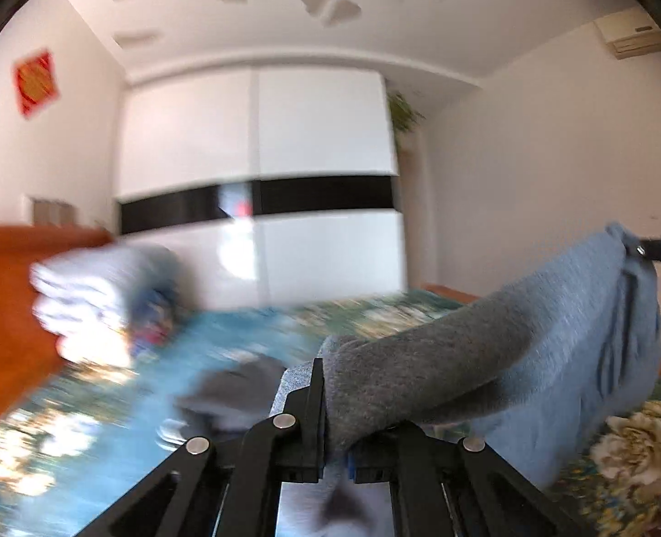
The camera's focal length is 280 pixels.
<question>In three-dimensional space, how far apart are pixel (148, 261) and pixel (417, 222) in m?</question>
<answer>3.43 metres</answer>
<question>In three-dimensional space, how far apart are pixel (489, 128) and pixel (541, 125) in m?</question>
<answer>0.67 metres</answer>
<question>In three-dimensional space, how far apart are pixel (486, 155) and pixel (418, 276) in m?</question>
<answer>1.94 metres</answer>
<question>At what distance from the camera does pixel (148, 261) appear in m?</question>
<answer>1.00 metres</answer>
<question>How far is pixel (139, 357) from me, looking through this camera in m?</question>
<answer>0.89 metres</answer>
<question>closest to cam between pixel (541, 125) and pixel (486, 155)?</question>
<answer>pixel (541, 125)</answer>
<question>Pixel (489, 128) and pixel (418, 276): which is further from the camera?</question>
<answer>pixel (418, 276)</answer>
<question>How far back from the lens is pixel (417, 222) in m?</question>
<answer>3.74 metres</answer>
